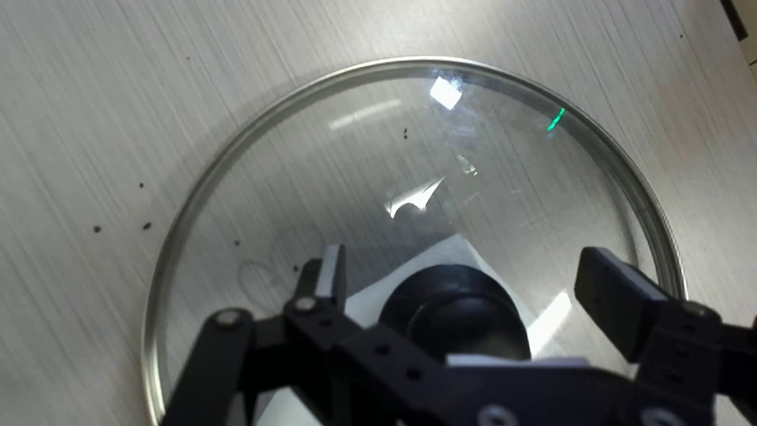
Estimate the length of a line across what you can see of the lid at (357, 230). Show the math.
Physical span ≈ 24.9 cm
Endpoints: (161, 251), (655, 199)
Span in pixels = √((655 − 161)² + (251 − 199)²) = 497 px
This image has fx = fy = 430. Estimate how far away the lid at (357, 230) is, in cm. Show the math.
Depth = focal length × physical span ÷ span in pixels = 430 × 24.9 ÷ 497 = 21.5 cm
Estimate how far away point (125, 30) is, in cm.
20.4
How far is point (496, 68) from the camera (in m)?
0.22
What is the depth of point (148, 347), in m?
0.20
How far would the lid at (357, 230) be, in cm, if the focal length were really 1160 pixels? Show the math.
Depth = focal length × physical span ÷ span in pixels = 1160 × 24.9 ÷ 497 = 58.1 cm
